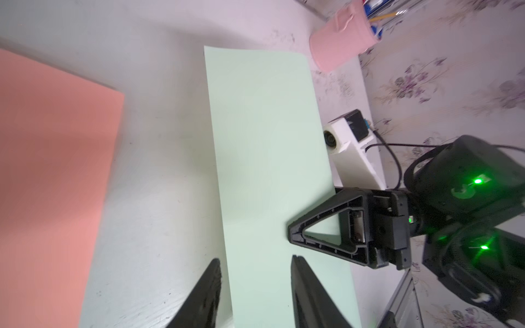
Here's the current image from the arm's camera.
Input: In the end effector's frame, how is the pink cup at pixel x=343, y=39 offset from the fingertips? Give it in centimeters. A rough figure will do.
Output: Move the gripper 17 centimeters right, 13 centimeters up and 37 centimeters forward.
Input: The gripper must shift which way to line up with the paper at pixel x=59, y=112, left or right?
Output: For the paper at pixel x=59, y=112, it's left.
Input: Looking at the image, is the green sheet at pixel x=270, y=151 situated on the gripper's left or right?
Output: Right, I think.
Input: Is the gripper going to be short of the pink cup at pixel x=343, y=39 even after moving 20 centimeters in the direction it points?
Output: Yes.
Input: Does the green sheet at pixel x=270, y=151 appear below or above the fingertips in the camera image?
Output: In the camera image, the green sheet at pixel x=270, y=151 is above the fingertips.
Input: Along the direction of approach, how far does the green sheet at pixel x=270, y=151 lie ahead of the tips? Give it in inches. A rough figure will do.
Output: Around 4 inches to go.
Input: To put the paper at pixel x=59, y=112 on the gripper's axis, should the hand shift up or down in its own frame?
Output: In the gripper's frame, the vertical direction toward the paper at pixel x=59, y=112 is up.
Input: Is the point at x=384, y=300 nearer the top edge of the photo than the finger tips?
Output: No.
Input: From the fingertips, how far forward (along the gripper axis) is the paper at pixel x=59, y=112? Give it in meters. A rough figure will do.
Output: Something like 0.09 meters.
